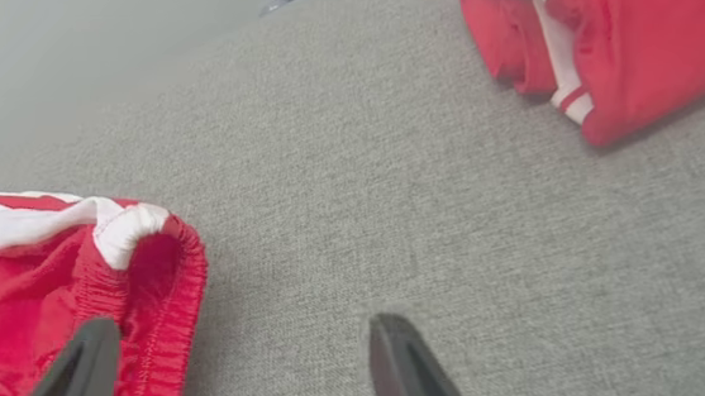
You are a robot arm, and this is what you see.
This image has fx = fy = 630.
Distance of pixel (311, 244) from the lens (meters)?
0.204 meters

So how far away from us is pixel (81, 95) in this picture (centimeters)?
67.3 centimeters

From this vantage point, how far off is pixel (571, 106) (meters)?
0.191 meters

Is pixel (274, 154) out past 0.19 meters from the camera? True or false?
true

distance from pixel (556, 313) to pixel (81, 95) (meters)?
0.640 meters

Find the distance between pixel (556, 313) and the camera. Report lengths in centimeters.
15.9 centimeters

